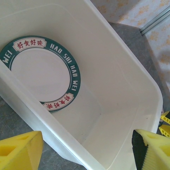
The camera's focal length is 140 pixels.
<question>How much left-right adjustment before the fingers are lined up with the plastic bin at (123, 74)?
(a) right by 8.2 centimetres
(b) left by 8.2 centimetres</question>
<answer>a</answer>
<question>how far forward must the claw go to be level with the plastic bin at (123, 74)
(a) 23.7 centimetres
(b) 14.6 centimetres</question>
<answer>a</answer>
